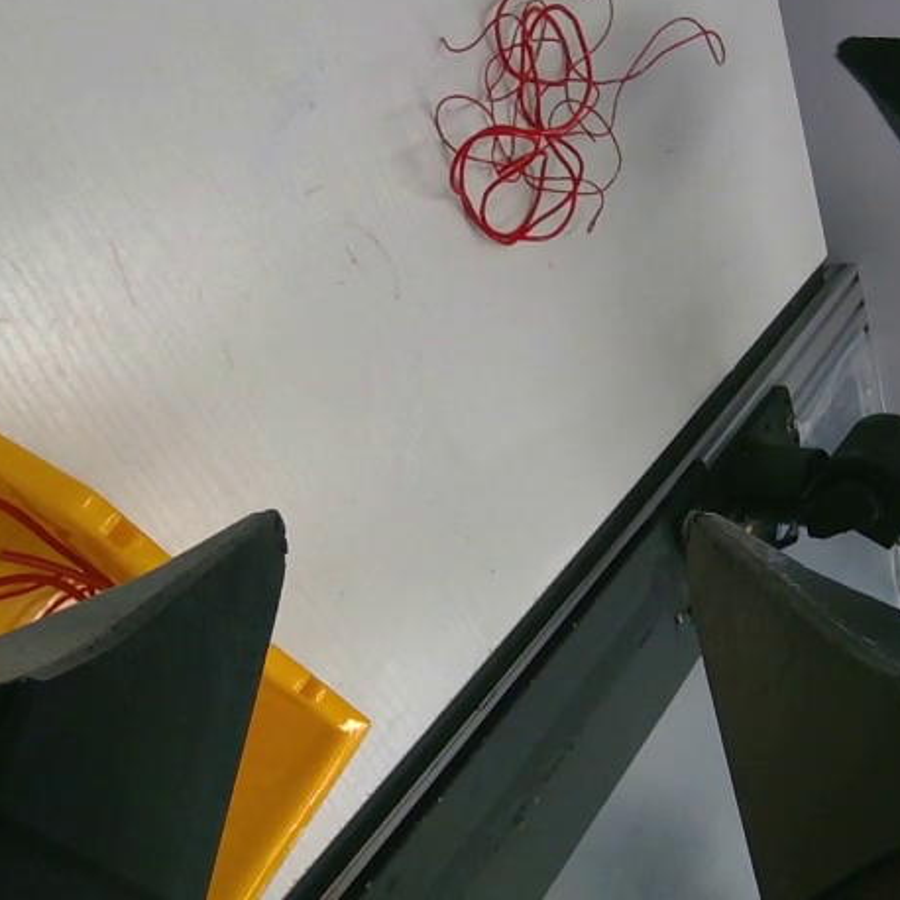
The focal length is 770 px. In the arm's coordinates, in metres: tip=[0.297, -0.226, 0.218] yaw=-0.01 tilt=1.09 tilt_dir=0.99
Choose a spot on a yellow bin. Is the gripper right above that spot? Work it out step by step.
Yellow bin: at (303, 737)
Going straight down, the gripper lands at: (103, 471)
Gap right in the image ~ 0.044 m
Gap up in the image ~ -0.096 m
Image right, in the arm's axes = (cos(yaw), sin(yaw)) = (cos(-0.01), sin(-0.01)) = (1.000, -0.010)
Image up, in the arm's axes = (-sin(yaw), cos(yaw)) = (0.010, 1.000)
Move = gap right * image right + gap up * image up = 0.044 * (1.000, -0.010) + (-0.096) * (0.010, 1.000) = (0.043, -0.096) m
Goal = tip + move = (0.297, -0.226) + (0.043, -0.096) = (0.340, -0.322) m
Length of the move = sqrt(0.043**2 + (-0.096)**2) = 0.105 m
Lined up (within 0.02 m)? 0.105 >= 0.02, so no
